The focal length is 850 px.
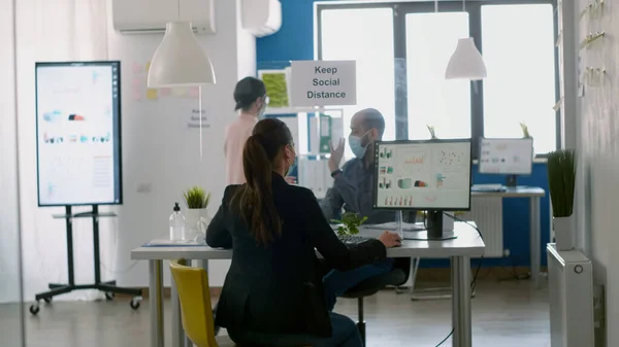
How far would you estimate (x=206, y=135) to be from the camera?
6.47 meters

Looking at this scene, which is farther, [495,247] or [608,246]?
[495,247]

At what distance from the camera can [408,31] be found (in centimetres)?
766

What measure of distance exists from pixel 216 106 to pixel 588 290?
367 centimetres

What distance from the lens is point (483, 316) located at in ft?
18.3

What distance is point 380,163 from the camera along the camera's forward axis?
12.1 ft

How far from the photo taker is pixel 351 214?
3.63 metres

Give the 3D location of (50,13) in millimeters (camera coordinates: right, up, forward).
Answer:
(-1972, 1215, 6461)

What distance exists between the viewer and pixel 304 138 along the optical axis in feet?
20.9

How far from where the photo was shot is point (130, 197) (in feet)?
21.4

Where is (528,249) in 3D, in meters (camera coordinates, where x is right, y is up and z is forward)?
(1.92, -0.67, 7.46)

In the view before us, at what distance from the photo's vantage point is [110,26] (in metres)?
6.57

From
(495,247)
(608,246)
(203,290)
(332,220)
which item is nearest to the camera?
(203,290)

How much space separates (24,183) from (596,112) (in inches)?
180

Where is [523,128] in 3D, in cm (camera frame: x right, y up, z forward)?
(181, 38, 718)

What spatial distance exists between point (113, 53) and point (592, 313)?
433cm

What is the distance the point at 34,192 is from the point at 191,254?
11.7ft

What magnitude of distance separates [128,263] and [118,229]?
27 centimetres

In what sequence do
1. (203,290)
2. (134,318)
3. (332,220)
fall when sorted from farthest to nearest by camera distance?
(134,318) > (332,220) > (203,290)

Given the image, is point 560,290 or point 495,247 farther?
point 495,247

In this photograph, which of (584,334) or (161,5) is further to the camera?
(161,5)

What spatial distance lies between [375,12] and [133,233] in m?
2.95

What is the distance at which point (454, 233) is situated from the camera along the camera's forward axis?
371 cm
